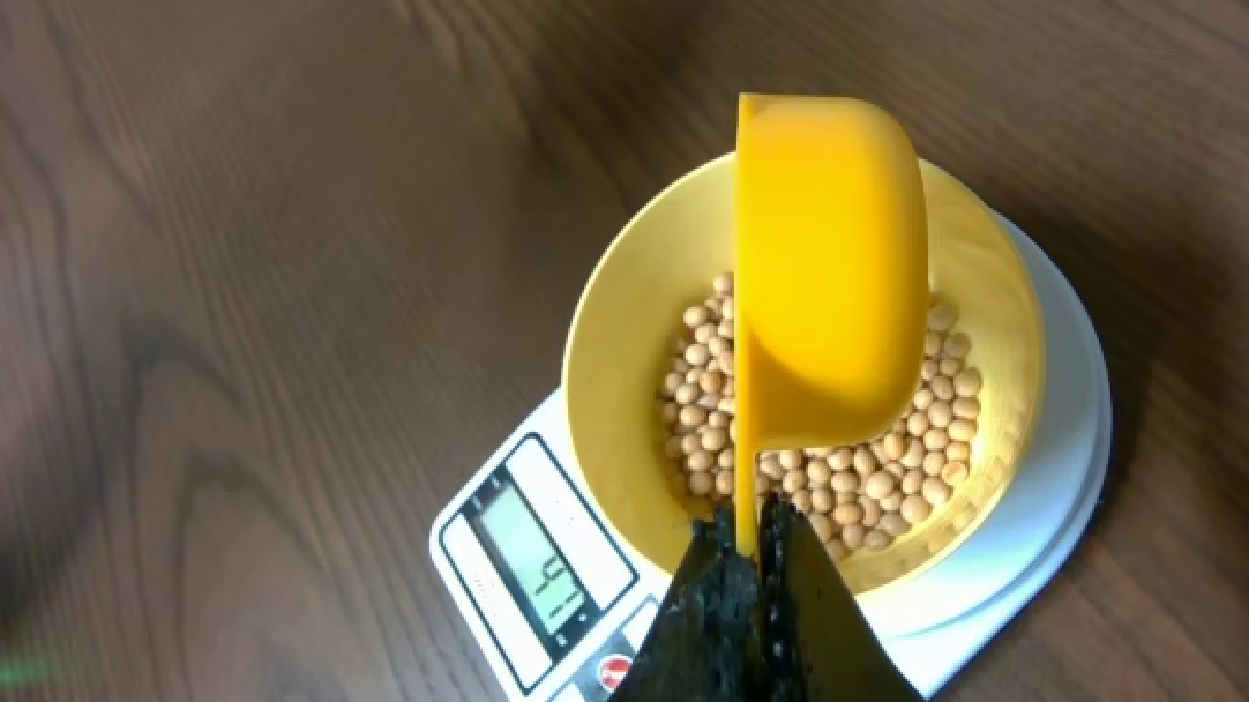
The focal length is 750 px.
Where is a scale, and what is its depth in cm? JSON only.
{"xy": [557, 590], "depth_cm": 24.7}
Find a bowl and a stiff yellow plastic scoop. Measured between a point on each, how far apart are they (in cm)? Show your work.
Bowl: pixel (663, 259), depth ≈ 21.9 cm
Stiff yellow plastic scoop: pixel (827, 188), depth ≈ 10.4 cm
Offset in the image plane ≈ 3.3 cm
Depth offset = 21.9 - 10.4 = 11.5 cm
Distance = √(offset in the image plane² + depth offset²) = √(3.3² + 11.5²) = 12.0 cm
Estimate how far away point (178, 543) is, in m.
0.331
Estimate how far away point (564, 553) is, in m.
0.250
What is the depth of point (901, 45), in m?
0.309
